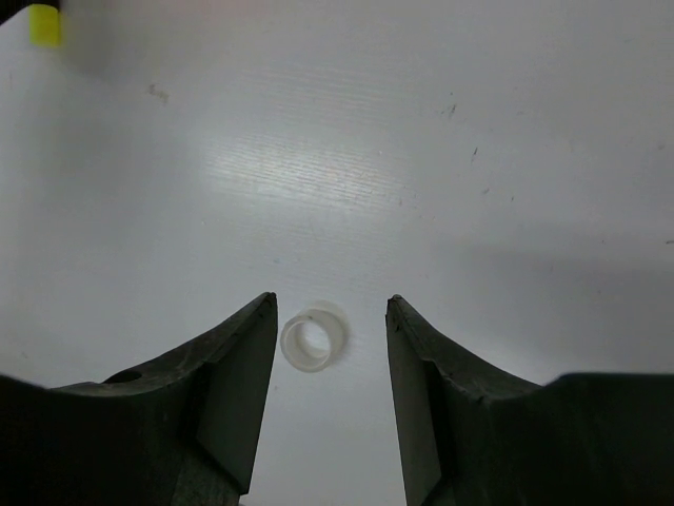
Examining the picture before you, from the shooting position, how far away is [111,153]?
1.293 feet

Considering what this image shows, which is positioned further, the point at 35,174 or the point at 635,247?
the point at 35,174

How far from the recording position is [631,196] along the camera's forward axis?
28.4 centimetres

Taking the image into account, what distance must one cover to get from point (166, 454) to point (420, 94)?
303 mm

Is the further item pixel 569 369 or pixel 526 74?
pixel 569 369

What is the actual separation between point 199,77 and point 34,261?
10.90 inches

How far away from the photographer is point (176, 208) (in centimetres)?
38.3

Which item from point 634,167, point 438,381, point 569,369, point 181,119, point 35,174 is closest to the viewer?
point 438,381

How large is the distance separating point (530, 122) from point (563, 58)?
0.047 meters

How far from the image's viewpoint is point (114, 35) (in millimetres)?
375

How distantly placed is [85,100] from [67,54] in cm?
4.7

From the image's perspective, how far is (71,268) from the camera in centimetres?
42.8

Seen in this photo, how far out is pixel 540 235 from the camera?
30.3cm

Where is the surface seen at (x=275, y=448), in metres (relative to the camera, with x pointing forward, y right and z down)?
(0.392, -0.068, 0.189)

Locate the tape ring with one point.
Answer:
[313, 339]

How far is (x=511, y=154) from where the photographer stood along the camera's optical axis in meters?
0.301

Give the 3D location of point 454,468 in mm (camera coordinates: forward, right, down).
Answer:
(62, 16, 33)

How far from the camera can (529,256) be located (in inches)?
12.12
